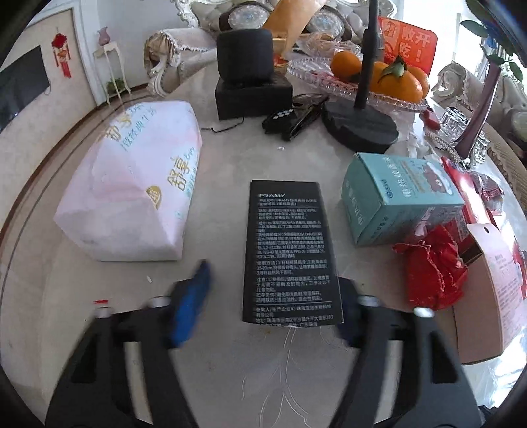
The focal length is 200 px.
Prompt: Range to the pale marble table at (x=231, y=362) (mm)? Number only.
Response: 89

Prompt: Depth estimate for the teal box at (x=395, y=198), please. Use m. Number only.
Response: 0.095

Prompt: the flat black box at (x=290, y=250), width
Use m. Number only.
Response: 0.038

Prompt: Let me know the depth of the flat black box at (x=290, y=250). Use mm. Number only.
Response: 86

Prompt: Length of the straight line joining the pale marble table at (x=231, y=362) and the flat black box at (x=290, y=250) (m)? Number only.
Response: 0.072

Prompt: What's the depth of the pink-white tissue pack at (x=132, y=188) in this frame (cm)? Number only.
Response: 8.9

